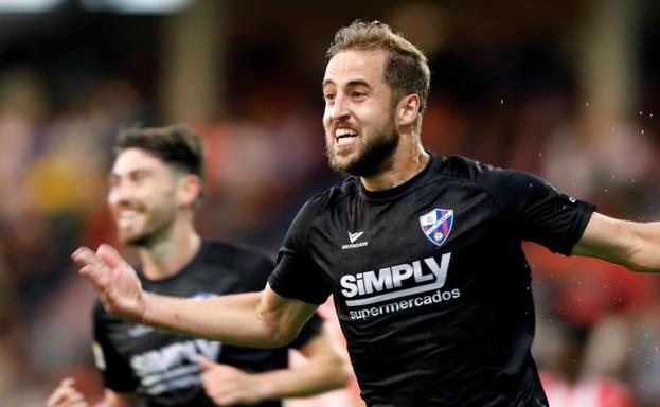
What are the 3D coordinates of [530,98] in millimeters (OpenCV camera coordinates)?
(1813, -954, 24062)

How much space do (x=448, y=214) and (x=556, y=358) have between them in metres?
7.83

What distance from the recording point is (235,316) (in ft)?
33.0

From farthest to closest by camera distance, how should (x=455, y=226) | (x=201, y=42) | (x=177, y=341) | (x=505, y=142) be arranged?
(x=201, y=42) → (x=505, y=142) → (x=177, y=341) → (x=455, y=226)

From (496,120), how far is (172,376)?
11.6m

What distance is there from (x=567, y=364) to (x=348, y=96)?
7.39 meters

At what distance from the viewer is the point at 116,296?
364 inches

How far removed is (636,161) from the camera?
69.6ft

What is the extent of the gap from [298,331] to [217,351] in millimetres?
2466

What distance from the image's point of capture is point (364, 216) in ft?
31.3

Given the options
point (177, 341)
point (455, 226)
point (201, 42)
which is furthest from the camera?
point (201, 42)

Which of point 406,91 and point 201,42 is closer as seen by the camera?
point 406,91

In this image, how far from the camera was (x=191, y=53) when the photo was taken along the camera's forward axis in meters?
28.3

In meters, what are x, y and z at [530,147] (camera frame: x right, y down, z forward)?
(1.71, -0.47, 22.67)

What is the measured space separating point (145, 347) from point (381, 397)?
3746 millimetres

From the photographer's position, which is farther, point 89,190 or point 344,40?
point 89,190

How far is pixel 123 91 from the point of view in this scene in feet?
89.3

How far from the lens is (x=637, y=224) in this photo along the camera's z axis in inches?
358

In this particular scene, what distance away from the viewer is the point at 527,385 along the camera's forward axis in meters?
9.31

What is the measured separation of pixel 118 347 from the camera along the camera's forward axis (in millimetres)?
13250

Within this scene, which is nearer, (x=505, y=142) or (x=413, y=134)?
(x=413, y=134)

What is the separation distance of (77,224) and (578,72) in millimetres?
4915

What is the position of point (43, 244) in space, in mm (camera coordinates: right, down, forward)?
(-2669, 381, 24797)
